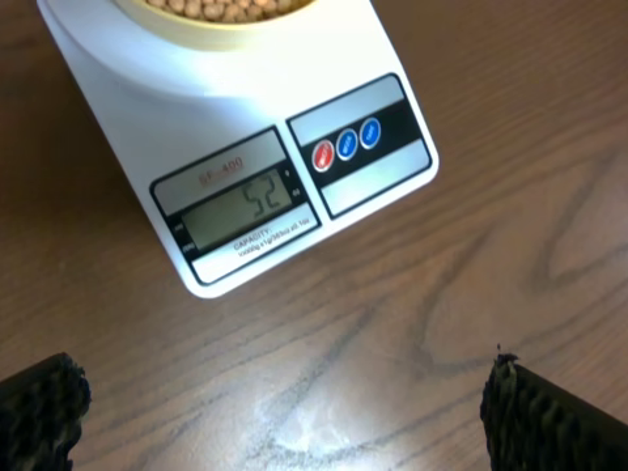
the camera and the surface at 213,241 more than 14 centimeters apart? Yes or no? yes
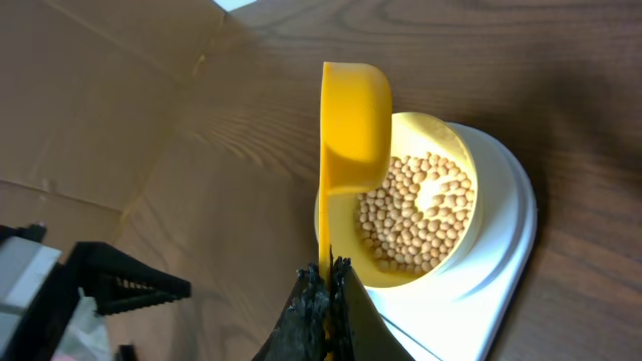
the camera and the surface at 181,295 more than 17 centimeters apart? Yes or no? yes
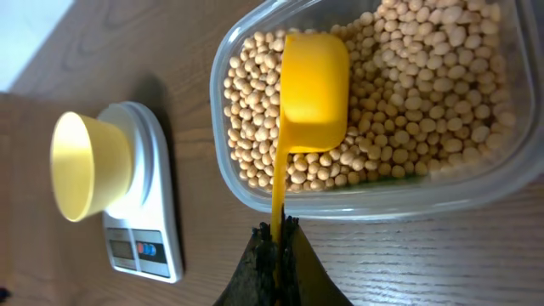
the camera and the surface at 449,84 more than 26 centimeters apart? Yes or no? no
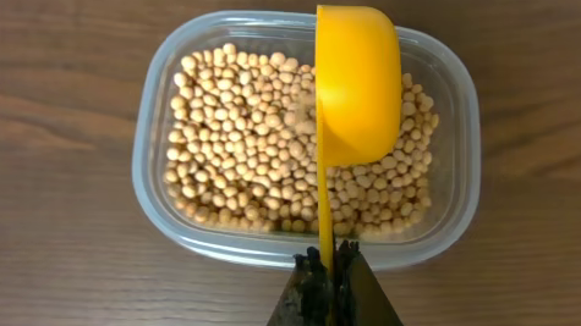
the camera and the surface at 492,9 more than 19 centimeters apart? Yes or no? yes
